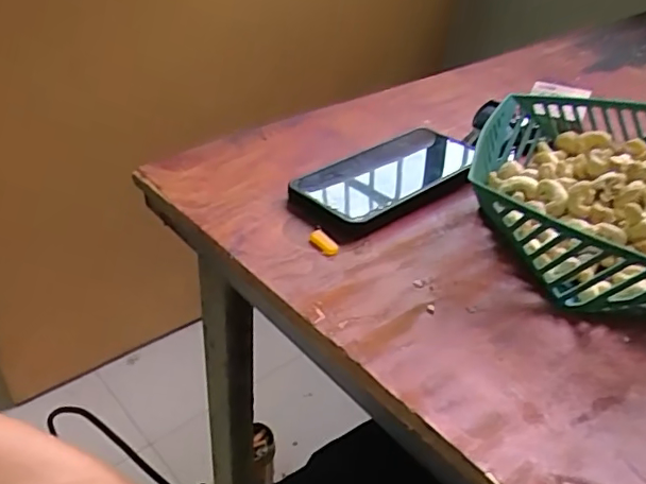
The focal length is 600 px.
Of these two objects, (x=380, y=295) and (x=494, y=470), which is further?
(x=380, y=295)

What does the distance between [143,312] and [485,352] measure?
0.731 meters

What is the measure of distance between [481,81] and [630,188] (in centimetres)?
27.2

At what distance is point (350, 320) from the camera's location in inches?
13.83

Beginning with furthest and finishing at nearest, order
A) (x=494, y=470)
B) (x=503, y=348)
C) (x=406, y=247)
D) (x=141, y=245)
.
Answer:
(x=141, y=245) → (x=406, y=247) → (x=503, y=348) → (x=494, y=470)

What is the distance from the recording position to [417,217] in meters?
0.433

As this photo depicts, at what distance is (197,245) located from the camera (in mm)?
443

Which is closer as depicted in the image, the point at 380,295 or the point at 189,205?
the point at 380,295

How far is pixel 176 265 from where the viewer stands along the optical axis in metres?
0.894

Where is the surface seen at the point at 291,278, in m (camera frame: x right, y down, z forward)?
(-0.020, 0.023, 0.381)

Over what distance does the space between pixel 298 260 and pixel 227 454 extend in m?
0.337

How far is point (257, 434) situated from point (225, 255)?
458mm

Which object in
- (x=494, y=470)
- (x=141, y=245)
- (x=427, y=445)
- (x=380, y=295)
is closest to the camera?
(x=494, y=470)

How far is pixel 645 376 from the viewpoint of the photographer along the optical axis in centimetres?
32.2

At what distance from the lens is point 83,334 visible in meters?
0.979

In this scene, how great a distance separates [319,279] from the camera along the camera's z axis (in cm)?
38.0

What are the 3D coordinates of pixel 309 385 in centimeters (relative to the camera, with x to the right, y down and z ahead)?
(-2.0, 22.0, 92.1)

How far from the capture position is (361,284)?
0.376 metres

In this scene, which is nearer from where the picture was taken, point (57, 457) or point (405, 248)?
point (57, 457)

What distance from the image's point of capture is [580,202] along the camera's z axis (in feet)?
1.298

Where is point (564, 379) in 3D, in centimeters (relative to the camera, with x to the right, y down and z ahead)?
(12.7, 7.2, 31.8)

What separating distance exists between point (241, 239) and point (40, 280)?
2.255 ft

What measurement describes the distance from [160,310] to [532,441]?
2.462ft
